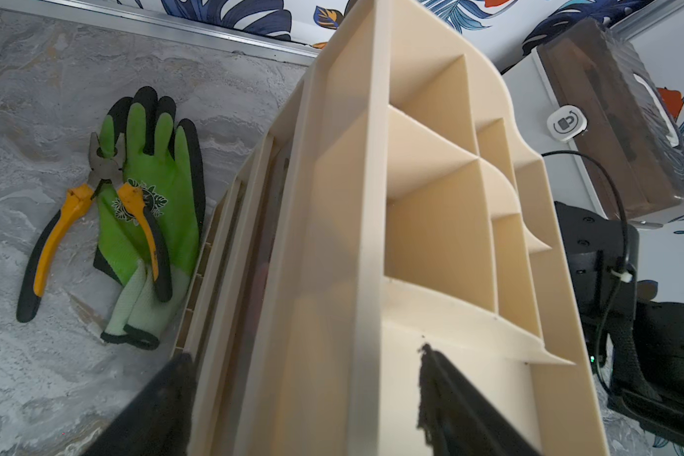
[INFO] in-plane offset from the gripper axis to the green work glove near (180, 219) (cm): left: 13, down: 9
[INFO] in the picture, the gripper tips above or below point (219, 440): above
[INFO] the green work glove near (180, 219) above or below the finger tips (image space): above
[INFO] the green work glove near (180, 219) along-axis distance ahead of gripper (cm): 22
